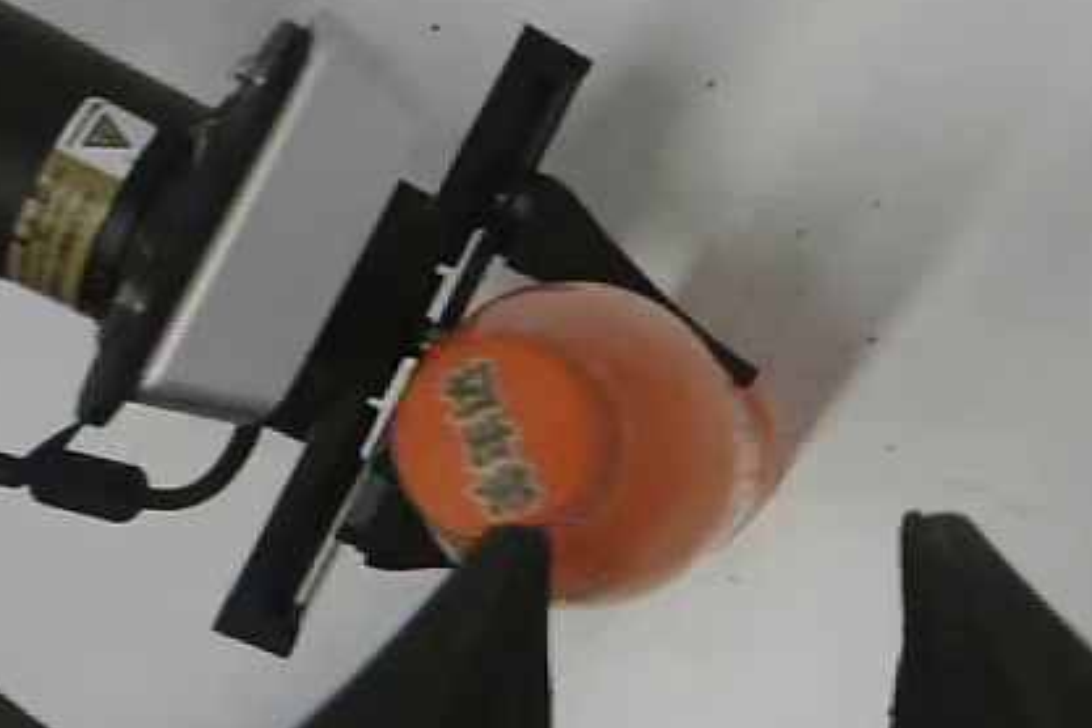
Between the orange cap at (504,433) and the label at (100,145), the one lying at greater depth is the label.
